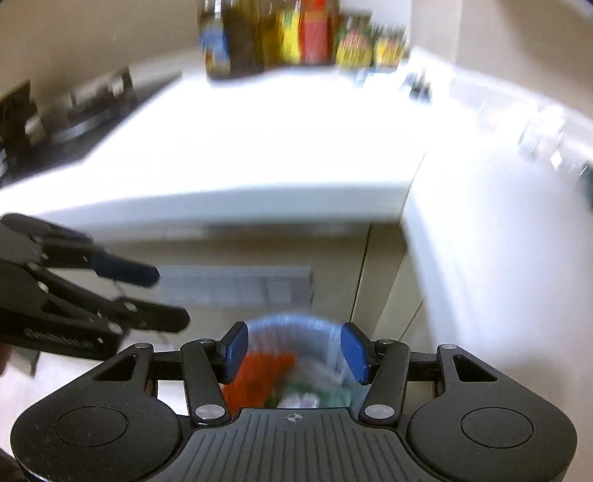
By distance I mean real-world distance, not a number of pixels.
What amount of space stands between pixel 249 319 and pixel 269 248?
0.519 ft

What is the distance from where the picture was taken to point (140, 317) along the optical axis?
13.2 centimetres

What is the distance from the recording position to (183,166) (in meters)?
0.234

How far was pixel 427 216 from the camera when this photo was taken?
0.586 feet

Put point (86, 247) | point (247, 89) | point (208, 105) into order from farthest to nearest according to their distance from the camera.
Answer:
point (247, 89), point (208, 105), point (86, 247)

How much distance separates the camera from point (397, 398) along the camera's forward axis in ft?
0.195

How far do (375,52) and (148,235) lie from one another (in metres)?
0.487

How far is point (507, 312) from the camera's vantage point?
12.3cm

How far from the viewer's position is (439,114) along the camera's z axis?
0.314 meters

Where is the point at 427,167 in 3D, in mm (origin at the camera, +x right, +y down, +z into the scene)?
(109, -62, 218)

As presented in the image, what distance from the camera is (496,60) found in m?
0.283

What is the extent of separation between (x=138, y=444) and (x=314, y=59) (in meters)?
0.572

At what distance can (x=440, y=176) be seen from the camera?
0.210m

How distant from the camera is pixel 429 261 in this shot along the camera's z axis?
173 mm

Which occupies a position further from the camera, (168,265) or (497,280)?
(168,265)

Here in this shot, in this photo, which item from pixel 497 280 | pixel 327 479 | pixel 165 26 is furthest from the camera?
pixel 165 26

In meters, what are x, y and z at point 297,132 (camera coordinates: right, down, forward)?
(0.001, -0.105, 0.266)

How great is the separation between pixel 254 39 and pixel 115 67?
1.687 ft

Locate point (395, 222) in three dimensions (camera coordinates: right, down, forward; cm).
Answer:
(9.4, -1.9, 26.5)

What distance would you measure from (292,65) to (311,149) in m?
0.353

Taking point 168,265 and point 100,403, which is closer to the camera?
point 100,403

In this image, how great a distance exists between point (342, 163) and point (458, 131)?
0.174m

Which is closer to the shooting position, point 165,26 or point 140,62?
point 165,26
